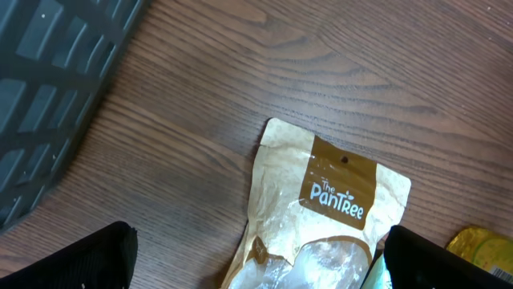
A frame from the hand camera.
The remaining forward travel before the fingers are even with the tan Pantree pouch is 103 mm.
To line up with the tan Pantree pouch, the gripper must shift right.
